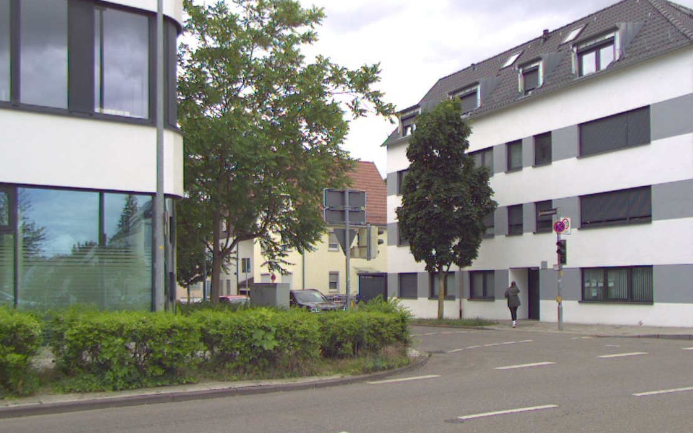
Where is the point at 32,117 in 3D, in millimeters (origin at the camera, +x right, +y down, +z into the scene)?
(-6124, -1851, 11671)

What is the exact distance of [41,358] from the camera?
9806 millimetres

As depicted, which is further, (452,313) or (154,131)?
(452,313)

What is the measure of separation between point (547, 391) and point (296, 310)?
15.1 feet

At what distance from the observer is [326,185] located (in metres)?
17.3

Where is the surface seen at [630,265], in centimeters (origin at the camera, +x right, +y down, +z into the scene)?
(1046, 178, 2332)

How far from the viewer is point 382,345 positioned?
11729mm

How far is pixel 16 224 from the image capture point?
453 inches

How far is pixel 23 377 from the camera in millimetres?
8047

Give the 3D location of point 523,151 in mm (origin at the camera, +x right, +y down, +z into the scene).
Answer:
(7641, -2671, 27394)

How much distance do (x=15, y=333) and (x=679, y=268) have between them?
20.8m

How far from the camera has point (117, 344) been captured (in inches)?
342

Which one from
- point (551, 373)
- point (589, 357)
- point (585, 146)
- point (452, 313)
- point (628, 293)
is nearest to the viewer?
point (551, 373)

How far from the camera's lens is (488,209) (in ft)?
94.9

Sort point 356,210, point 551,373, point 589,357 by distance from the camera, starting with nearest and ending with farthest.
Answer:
point 551,373 < point 589,357 < point 356,210

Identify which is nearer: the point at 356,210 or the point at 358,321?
the point at 358,321

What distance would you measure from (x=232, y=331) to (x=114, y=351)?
1.89 m

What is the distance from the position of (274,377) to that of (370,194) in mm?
39760

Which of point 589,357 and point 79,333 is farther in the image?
point 589,357

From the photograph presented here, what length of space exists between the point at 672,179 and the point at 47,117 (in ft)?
65.2

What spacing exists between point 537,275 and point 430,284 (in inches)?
276

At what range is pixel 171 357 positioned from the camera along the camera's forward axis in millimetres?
9130

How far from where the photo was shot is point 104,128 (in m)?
12.4
